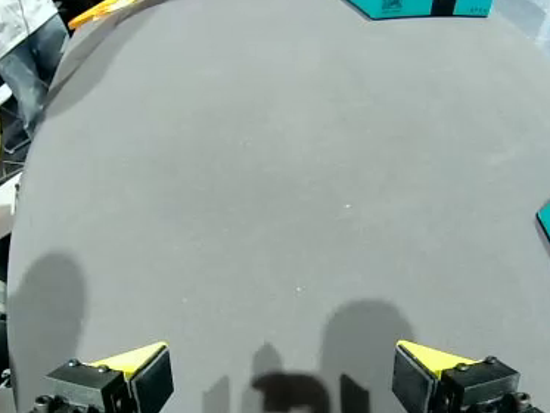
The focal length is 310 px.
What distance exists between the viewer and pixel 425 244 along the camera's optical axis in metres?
0.250

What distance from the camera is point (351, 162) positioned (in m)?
0.302

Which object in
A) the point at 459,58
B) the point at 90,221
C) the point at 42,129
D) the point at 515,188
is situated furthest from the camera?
the point at 42,129

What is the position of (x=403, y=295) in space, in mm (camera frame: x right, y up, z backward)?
(104, -71, -231)

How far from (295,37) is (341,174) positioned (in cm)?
27.0

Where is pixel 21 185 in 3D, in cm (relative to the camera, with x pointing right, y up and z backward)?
(-39.1, 4.4, -36.6)

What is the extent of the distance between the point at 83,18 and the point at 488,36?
1008 mm

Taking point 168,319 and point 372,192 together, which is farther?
point 372,192

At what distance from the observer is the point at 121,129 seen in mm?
378

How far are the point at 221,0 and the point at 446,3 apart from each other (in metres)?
0.444

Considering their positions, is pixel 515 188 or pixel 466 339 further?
pixel 515 188

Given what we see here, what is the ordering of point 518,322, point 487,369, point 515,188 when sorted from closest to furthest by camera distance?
point 487,369
point 518,322
point 515,188

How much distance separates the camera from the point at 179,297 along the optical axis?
0.255m

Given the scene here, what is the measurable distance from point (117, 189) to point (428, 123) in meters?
0.361

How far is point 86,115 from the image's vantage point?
413 millimetres

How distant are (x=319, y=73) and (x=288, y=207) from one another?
20.4 centimetres

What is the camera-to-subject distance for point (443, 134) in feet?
1.011

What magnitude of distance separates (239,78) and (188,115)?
0.086m

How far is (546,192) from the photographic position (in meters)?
0.257

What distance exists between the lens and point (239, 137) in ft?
1.102

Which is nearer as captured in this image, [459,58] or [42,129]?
[459,58]

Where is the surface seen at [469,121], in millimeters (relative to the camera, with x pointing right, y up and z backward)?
(232, 108, -315)

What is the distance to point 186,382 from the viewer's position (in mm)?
217
